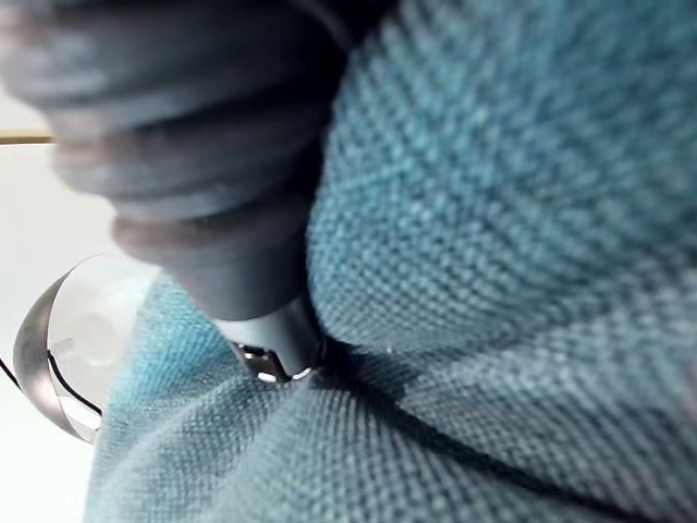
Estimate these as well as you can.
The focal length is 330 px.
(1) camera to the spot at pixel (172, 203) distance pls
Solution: About 0.061 m.
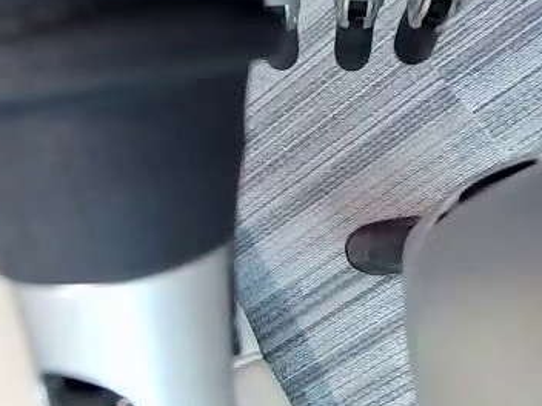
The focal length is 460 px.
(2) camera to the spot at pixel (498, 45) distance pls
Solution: About 0.558 m.
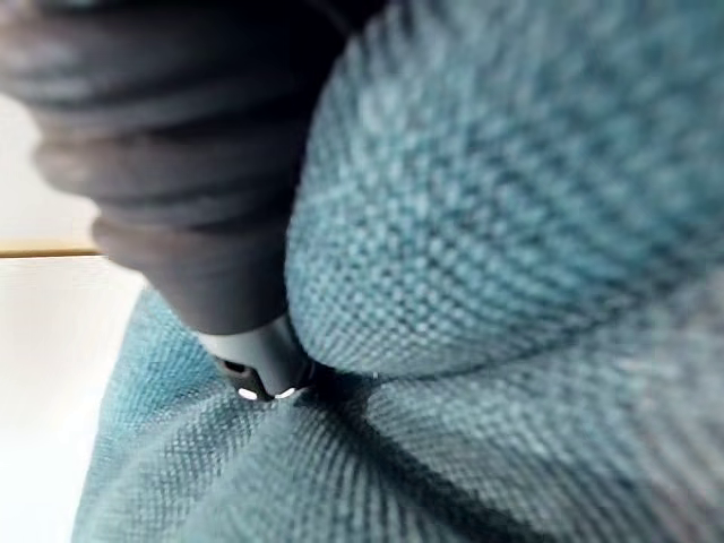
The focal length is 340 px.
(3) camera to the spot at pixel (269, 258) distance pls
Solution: About 0.067 m.
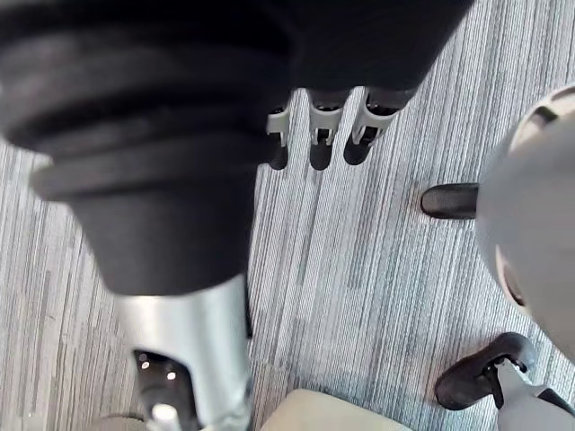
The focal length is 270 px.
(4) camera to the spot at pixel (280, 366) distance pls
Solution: About 0.602 m.
